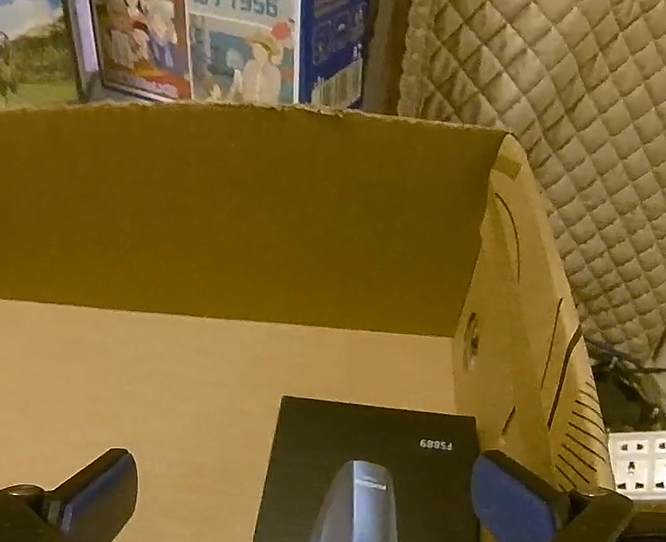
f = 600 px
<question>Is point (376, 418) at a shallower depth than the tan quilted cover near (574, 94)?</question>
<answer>Yes.</answer>
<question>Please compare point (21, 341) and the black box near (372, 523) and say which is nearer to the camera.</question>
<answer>Should be the black box near (372, 523).</answer>
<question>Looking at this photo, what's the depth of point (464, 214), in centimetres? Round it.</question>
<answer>Depth: 26 cm.</answer>
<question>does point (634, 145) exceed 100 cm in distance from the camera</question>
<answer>No.</answer>
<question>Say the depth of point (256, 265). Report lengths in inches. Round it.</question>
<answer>11 in, roughly.</answer>
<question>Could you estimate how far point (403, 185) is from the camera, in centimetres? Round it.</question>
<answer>Roughly 25 cm.</answer>
